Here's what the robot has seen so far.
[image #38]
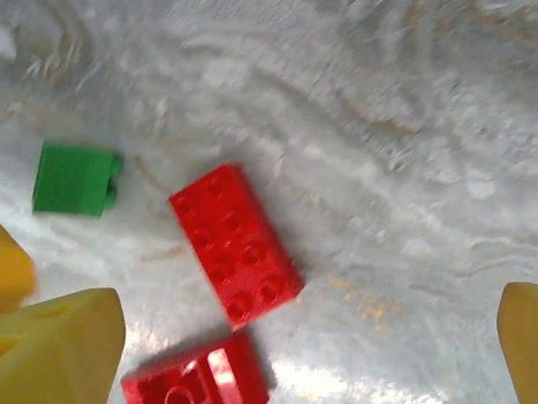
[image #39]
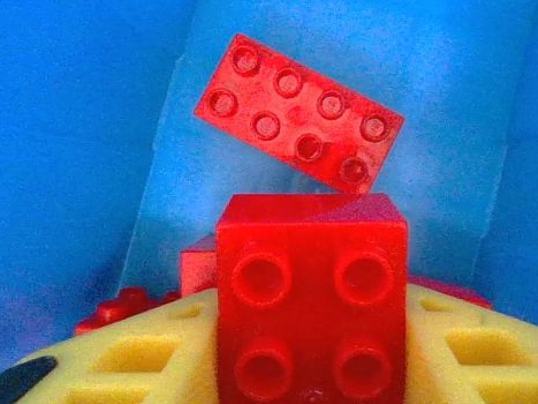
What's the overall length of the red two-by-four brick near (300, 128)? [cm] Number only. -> 6.2
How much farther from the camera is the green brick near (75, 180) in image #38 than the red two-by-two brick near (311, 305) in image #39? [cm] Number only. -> 12.8
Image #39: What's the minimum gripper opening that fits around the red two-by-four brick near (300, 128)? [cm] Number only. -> 3.1
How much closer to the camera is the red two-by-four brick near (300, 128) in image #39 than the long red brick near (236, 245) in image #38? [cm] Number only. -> 4.2
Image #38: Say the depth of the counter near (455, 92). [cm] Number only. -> 19.4
